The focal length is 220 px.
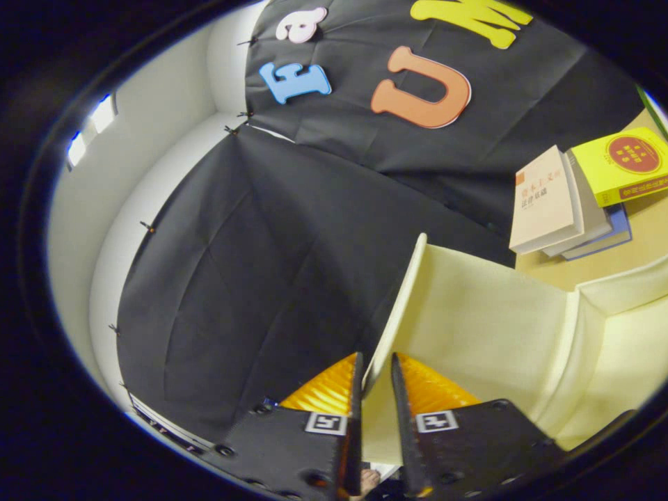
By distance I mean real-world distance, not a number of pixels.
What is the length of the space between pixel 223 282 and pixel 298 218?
1.500 feet

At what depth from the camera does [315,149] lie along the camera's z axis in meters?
1.060

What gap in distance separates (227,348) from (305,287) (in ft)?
1.533

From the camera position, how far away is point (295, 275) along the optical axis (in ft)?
2.931

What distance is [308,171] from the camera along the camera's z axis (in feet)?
3.308

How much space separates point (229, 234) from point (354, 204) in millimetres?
586

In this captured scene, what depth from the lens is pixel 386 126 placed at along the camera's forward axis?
731mm

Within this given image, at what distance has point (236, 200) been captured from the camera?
3.326ft

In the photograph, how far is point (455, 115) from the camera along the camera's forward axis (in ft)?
1.709

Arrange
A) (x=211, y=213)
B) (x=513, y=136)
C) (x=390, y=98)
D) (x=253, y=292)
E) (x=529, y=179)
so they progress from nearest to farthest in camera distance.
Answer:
1. (x=529, y=179)
2. (x=513, y=136)
3. (x=390, y=98)
4. (x=253, y=292)
5. (x=211, y=213)

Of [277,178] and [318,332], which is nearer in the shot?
[318,332]

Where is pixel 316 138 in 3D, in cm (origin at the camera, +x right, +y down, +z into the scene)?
(-11.6, -63.8, 99.8)

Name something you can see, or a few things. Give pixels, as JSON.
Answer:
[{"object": "storage box lid", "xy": [473, 307]}, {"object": "wooden table", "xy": [660, 229]}, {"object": "yellow book", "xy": [630, 167]}]

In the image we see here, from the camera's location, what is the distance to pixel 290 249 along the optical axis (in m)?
0.938

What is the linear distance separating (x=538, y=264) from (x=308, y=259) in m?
0.801

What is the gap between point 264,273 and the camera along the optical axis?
89.5cm

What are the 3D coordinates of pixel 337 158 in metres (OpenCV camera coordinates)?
(-0.004, -0.509, 1.013)

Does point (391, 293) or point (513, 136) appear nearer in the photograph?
point (513, 136)
